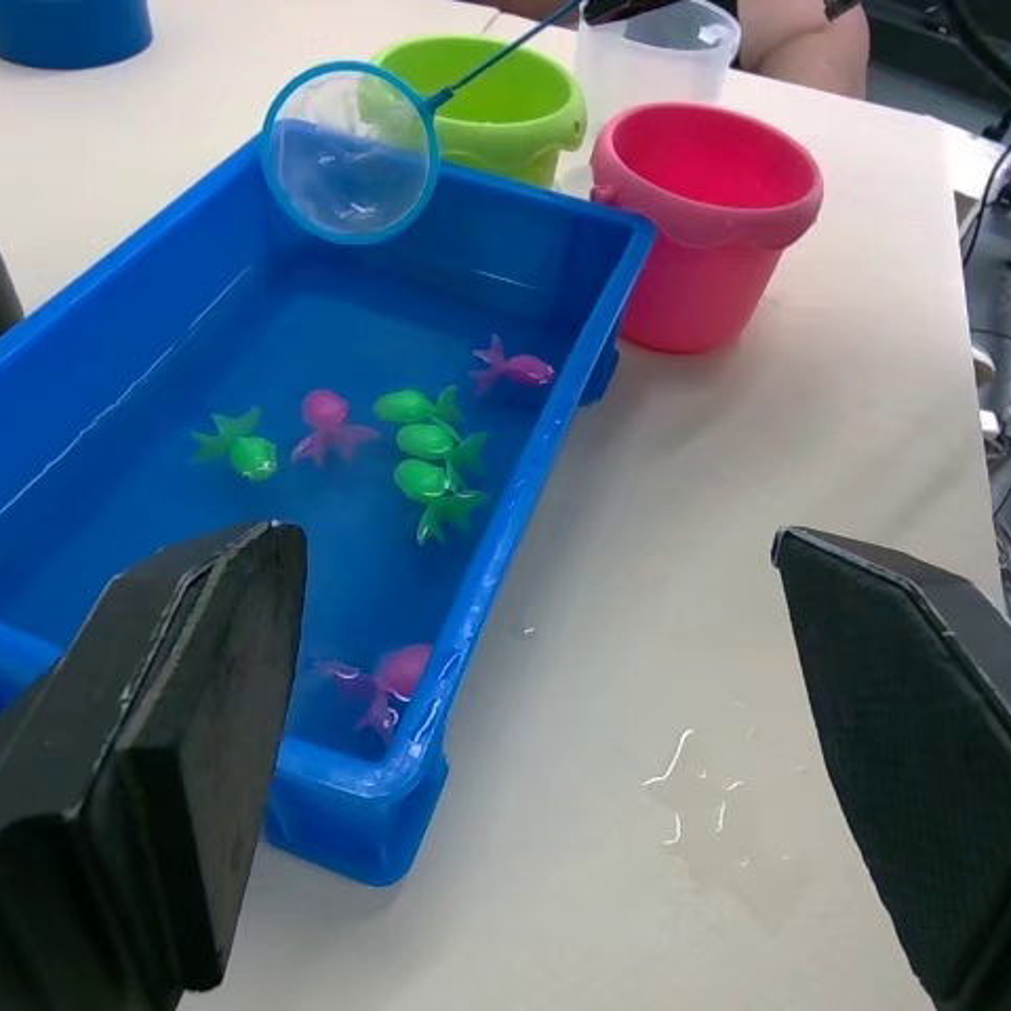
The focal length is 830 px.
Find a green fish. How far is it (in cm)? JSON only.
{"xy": [251, 453], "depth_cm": 31.6}
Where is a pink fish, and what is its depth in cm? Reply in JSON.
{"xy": [321, 409], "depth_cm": 33.8}
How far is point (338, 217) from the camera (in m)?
0.359
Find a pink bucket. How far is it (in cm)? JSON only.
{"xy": [727, 188], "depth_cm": 44.3}
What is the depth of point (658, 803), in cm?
27.0
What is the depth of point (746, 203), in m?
0.442
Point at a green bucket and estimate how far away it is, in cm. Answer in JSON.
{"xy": [536, 93], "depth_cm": 46.3}
